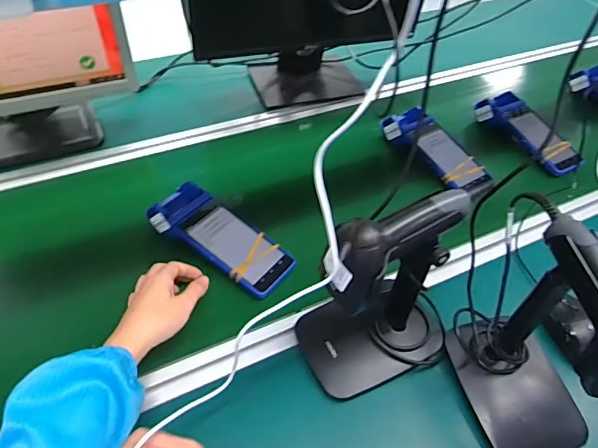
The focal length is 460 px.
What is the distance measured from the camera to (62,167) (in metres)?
0.848

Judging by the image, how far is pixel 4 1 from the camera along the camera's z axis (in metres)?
0.348

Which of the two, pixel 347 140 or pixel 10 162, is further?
pixel 347 140

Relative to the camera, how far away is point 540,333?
0.583 meters

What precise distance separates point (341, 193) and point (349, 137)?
0.387 ft

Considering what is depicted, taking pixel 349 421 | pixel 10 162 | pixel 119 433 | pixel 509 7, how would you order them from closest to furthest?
1. pixel 119 433
2. pixel 349 421
3. pixel 10 162
4. pixel 509 7

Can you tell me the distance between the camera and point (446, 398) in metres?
0.534

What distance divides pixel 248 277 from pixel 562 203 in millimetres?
601

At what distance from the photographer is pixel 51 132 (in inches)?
33.29

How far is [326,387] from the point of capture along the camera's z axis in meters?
0.526

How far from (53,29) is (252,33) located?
0.368m

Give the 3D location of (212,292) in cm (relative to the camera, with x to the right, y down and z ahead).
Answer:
(-11.5, 9.3, 61.3)

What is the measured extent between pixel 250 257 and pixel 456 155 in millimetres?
424

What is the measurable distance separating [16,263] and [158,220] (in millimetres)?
471

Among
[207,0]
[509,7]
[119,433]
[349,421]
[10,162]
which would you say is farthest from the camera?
[509,7]

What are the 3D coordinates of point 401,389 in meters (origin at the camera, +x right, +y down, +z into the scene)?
(0.123, 0.199, 0.540)

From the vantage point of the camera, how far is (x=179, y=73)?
98.4 centimetres

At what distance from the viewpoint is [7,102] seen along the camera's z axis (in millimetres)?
782

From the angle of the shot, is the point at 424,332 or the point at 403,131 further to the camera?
the point at 403,131

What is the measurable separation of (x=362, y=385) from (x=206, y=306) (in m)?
0.228

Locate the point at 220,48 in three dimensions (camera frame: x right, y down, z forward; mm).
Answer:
(-161, -363, 959)

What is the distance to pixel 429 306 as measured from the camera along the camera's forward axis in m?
0.598

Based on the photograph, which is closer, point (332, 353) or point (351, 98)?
point (332, 353)
